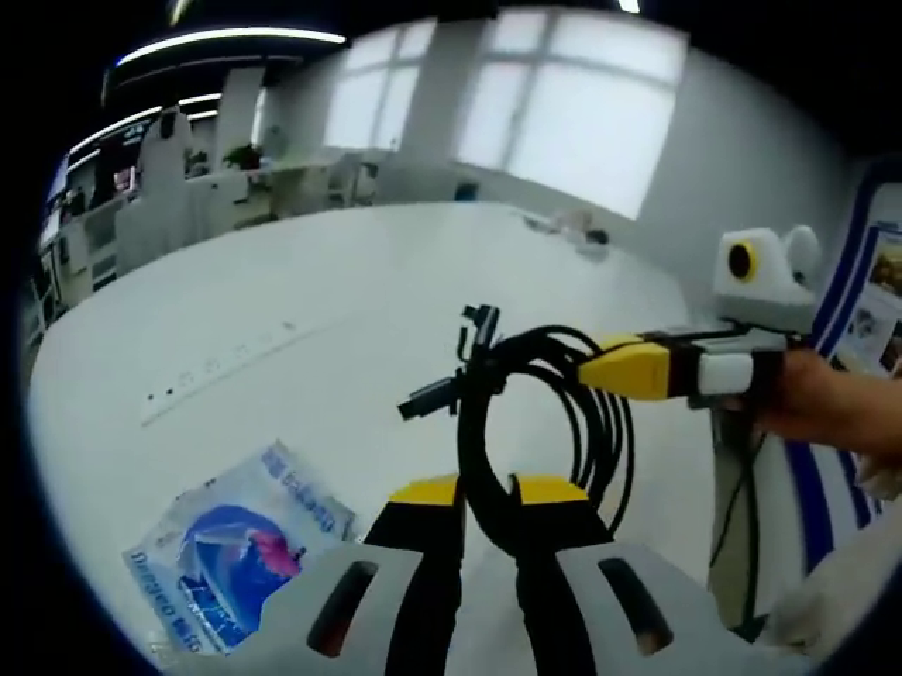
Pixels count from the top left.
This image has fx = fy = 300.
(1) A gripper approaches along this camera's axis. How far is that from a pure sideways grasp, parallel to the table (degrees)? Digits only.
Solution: 35
